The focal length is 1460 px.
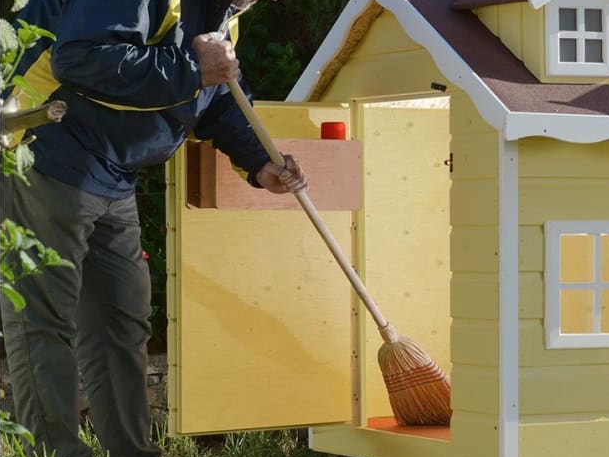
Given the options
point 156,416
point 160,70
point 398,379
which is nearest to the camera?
point 160,70

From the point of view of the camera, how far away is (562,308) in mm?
7150

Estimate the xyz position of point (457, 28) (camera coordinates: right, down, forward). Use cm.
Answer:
(64, -84, 615)

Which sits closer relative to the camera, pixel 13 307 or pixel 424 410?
pixel 13 307

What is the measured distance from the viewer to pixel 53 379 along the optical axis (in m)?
5.39

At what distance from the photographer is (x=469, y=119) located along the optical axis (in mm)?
5885

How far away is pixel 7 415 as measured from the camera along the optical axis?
14.2 ft

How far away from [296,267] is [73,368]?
4.12ft

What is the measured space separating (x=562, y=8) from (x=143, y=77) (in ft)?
6.21

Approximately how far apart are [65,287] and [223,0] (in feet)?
4.05

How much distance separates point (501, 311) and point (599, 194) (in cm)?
64

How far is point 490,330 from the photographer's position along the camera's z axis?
19.1ft

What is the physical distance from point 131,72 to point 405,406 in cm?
217

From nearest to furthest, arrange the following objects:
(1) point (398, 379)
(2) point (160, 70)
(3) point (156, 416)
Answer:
(2) point (160, 70)
(1) point (398, 379)
(3) point (156, 416)

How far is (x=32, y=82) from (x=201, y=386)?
1.46 metres

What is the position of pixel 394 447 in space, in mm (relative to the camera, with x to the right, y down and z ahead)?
(390, 950, 6340)

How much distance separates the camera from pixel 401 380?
642 centimetres

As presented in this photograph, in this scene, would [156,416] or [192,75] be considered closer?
[192,75]

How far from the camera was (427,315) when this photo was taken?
279 inches

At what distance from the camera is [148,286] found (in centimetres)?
590

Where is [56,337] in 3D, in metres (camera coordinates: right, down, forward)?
(-0.91, 0.40, 5.39)

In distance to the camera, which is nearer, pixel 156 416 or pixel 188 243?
pixel 188 243

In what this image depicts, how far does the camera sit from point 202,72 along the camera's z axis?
17.4 ft
